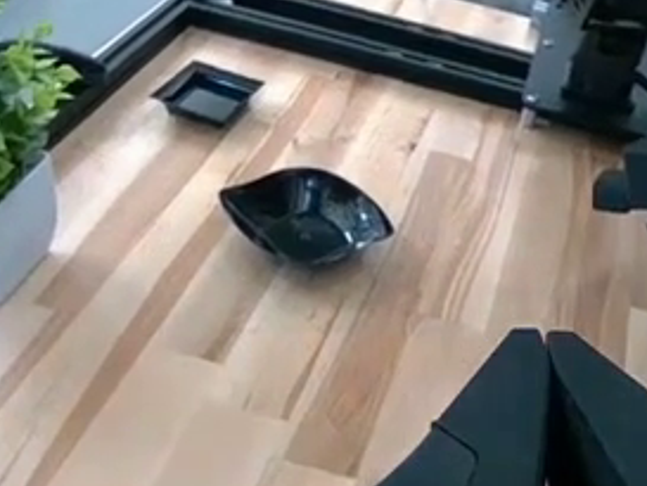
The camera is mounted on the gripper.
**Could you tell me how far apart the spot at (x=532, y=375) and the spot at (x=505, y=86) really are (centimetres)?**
roughly 59.7 cm

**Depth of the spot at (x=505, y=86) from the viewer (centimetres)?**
roughly 64.7 cm

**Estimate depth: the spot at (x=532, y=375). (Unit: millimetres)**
roughly 85 mm

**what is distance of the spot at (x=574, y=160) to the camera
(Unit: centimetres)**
roughly 59.9 cm

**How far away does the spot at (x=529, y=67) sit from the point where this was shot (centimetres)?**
roughly 67.4 cm

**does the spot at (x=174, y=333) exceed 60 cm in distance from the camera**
nope

